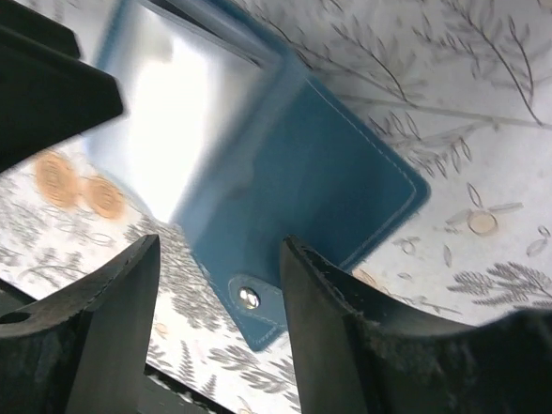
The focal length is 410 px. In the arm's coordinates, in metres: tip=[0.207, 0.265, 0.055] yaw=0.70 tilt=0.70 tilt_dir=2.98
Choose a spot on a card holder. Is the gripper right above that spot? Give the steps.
Card holder: at (298, 175)
Going straight down, the gripper lands at: (250, 216)
Offset right in the image ~ 0.019 m
Offset up in the image ~ 0.022 m
Image right, in the arm's axes = (cos(yaw), sin(yaw)) = (cos(0.70), sin(0.70)) = (0.765, 0.644)
Image up, in the arm's axes = (-sin(yaw), cos(yaw)) = (-0.644, 0.765)
Move = offset right * image right + offset up * image up = 0.019 * (0.765, 0.644) + 0.022 * (-0.644, 0.765) = (0.000, 0.029) m
Target = tip + move = (0.207, 0.265) + (0.000, 0.029) = (0.207, 0.294) m
Distance to move = sqrt(0.000**2 + 0.029**2) = 0.029 m
Lined up (within 0.02 m)? 0.029 >= 0.02, so no
